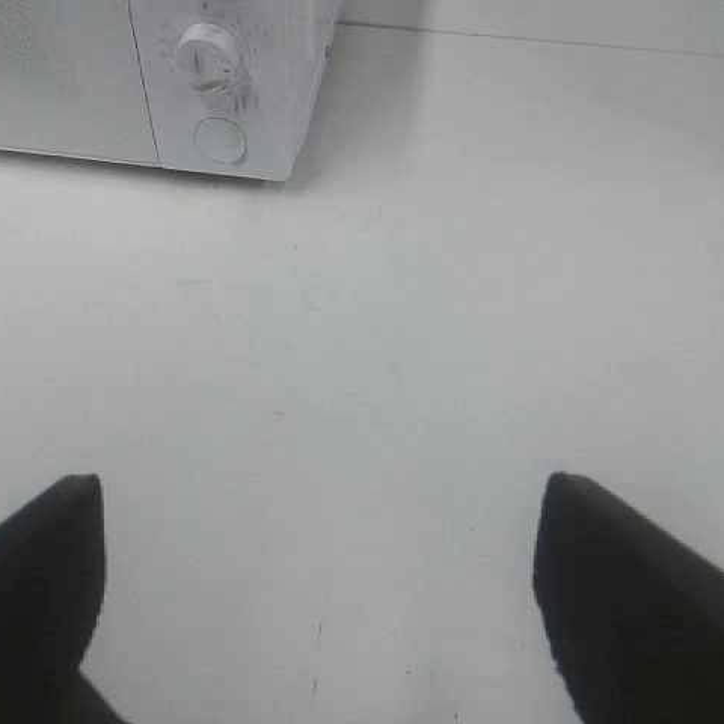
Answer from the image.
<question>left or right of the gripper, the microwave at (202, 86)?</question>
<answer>I'm going with left.</answer>
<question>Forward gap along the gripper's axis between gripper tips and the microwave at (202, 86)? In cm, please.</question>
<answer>Around 37.4 cm forward.</answer>
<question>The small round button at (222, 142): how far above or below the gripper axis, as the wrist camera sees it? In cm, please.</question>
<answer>Roughly 1.2 cm up.</answer>
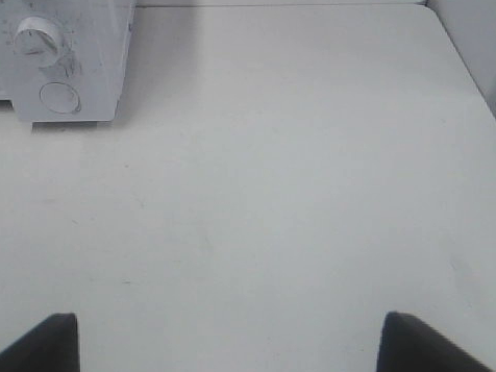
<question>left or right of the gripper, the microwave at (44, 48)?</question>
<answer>I'm going with left.</answer>
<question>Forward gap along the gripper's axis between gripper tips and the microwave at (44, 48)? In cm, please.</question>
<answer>Around 35.2 cm forward.</answer>
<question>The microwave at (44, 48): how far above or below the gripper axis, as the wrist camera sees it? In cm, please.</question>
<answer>Roughly 4.7 cm up.</answer>
